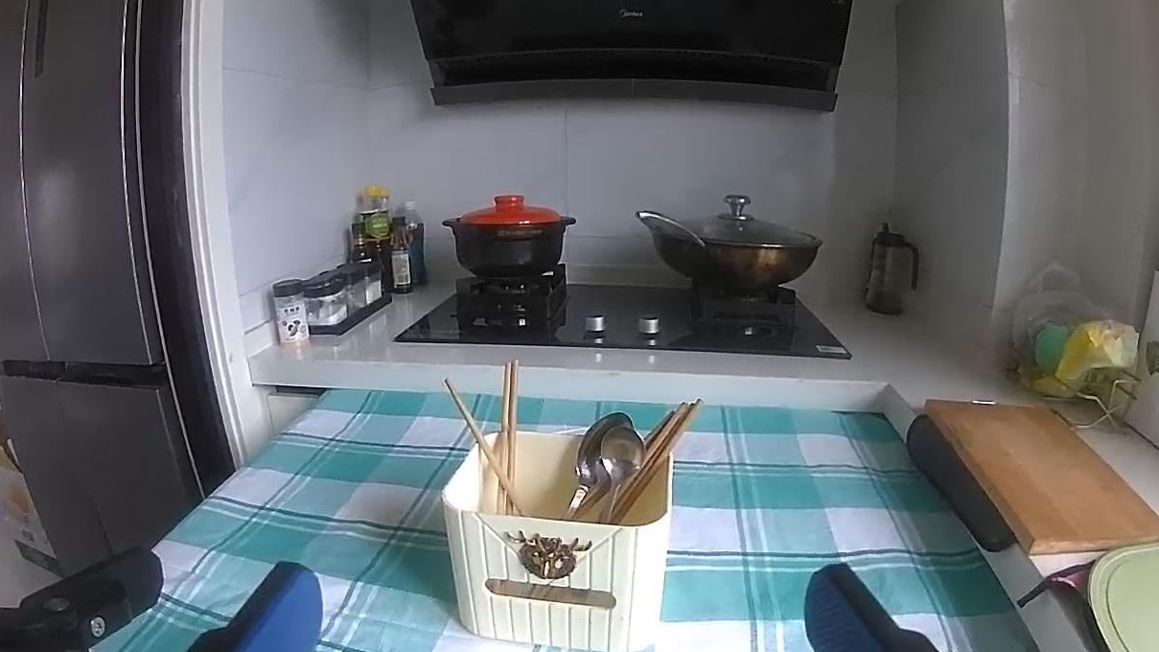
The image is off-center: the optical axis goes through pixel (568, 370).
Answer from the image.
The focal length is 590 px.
(1) What are the camera-frame x, y, z coordinates of the wok, in centimetres? The axes are x right, y down, z forward.
Solution: (28.2, -22.7, 92.2)
